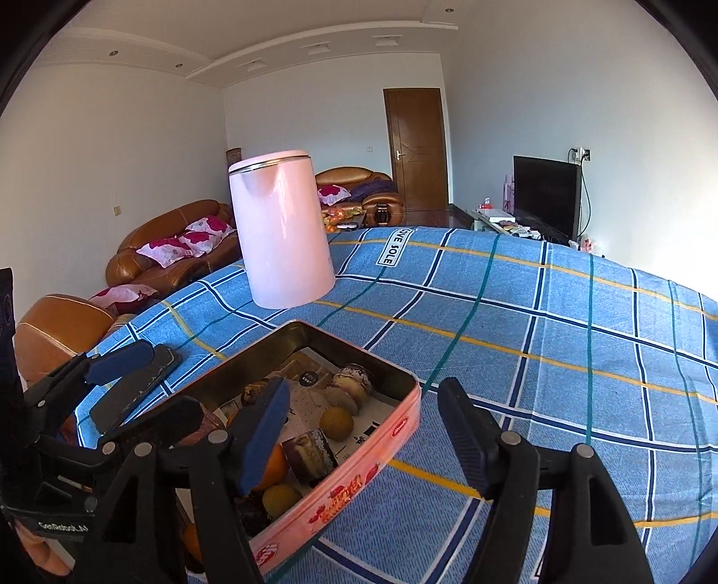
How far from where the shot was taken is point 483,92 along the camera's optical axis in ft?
6.634

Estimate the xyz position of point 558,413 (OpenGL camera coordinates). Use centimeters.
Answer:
(16.7, -8.8, -17.9)

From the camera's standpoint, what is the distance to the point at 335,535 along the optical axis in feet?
0.430

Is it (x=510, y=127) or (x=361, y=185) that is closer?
(x=510, y=127)

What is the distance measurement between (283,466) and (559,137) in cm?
209.9

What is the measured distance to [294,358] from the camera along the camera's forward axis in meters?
0.281

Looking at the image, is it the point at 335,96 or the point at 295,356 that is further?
the point at 335,96

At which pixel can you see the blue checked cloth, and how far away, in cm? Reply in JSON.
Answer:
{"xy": [538, 337], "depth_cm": 26.7}

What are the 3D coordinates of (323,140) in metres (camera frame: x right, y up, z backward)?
(-0.592, 2.562, -3.607)

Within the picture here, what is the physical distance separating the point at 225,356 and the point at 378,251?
288 mm

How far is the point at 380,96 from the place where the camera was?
3.257 meters

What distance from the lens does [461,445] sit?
84 millimetres

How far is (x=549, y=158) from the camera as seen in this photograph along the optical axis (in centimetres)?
138.9

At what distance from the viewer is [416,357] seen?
0.270m

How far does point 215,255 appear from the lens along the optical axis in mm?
2123

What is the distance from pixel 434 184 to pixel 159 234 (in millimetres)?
3885

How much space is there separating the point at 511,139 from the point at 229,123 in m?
4.106

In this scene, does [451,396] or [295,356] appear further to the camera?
[295,356]
